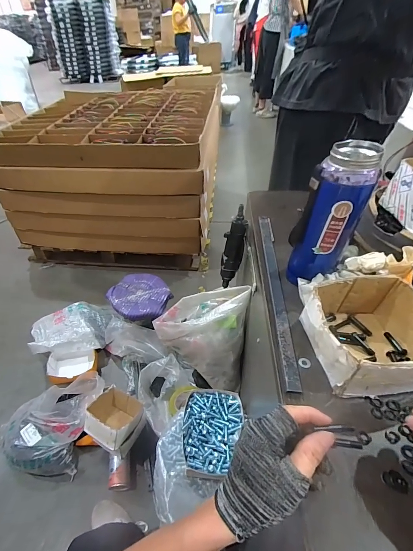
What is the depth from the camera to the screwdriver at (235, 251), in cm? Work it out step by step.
Opposite edges: (240, 204), (227, 287)
True span across the view ~ 22.1 cm
Span in pixels = sqrt((240 - 227)**2 + (287 - 204)**2) = 84 px
Focal length ~ 280 px
Distance = focal length * true span / span in pixels = 280 * 22.1 / 84 = 73.7 cm
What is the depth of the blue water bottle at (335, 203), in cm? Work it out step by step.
Opposite edges: (363, 140), (295, 285)
True span across the view ~ 25.2 cm
Span in pixels = sqrt((363 - 295)**2 + (285 - 140)**2) = 160 px
Distance = focal length * true span / span in pixels = 280 * 25.2 / 160 = 44.1 cm
